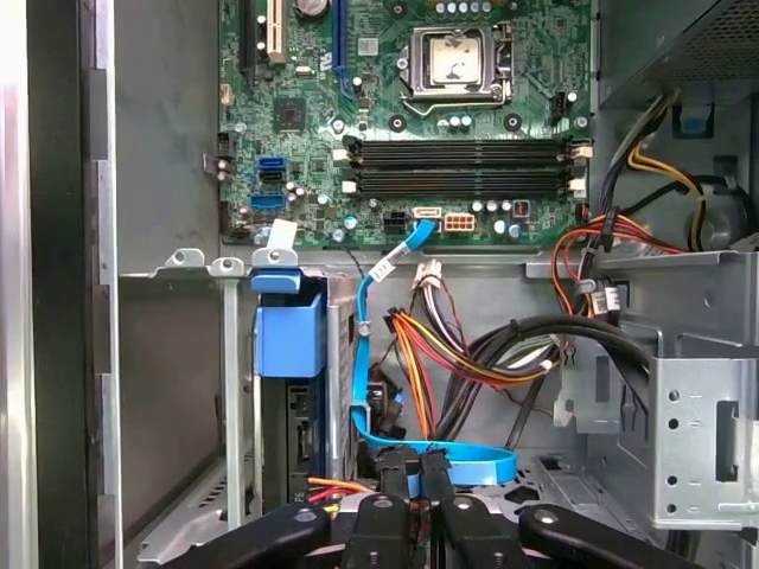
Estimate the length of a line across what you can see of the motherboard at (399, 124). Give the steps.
Actual span: about 24.5 cm
Edges: (219, 124), (590, 124)
Span in pixels = 590 - 219 = 371 px
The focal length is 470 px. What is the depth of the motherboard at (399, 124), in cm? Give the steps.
Distance from the camera = focal length * actual span / span in pixels = 470 * 24.5 / 371 = 31.0 cm
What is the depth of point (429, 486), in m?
0.13
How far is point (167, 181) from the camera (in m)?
0.26
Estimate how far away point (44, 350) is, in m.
0.16
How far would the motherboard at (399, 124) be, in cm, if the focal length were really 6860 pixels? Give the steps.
Distance from the camera = focal length * actual span / span in pixels = 6860 * 24.5 / 371 = 453.0 cm
